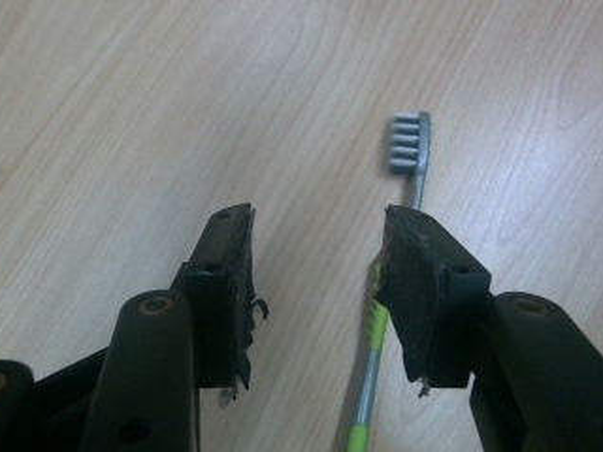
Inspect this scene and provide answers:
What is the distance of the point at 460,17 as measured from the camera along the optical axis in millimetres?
197

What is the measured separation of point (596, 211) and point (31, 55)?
280 mm

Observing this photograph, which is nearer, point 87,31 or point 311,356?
point 311,356

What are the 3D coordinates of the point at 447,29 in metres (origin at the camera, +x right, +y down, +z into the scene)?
(0.069, -0.093, 0.197)

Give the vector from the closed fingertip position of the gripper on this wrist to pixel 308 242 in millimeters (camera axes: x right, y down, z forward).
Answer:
(-1, 0, 73)

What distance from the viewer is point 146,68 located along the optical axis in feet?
0.652

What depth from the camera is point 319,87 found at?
19.5 centimetres

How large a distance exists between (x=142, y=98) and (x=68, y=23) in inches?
2.32

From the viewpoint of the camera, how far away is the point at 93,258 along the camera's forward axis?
0.618 feet

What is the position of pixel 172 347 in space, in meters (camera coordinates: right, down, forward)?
(-0.020, 0.019, 0.062)

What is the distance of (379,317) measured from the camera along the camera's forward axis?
17.3 centimetres

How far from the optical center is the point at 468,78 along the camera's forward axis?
194mm

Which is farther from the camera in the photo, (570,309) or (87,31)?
(87,31)

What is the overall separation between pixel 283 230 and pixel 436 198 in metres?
0.070

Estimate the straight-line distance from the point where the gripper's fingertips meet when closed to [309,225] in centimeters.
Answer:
7.4

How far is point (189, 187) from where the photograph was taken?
19.1 cm

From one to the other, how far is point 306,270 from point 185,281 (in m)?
0.113

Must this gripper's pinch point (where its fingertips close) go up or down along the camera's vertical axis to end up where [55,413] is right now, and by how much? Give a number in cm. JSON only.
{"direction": "down", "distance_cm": 2.2}

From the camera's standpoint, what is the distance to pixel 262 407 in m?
0.179

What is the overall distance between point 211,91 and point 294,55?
0.044m

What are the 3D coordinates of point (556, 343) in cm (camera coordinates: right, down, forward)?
(3.9, 1.8, 6.4)

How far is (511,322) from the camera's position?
6.9 cm

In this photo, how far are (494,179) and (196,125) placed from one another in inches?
5.51

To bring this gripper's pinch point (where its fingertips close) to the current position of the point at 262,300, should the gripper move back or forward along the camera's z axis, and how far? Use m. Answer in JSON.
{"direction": "forward", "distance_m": 0.070}
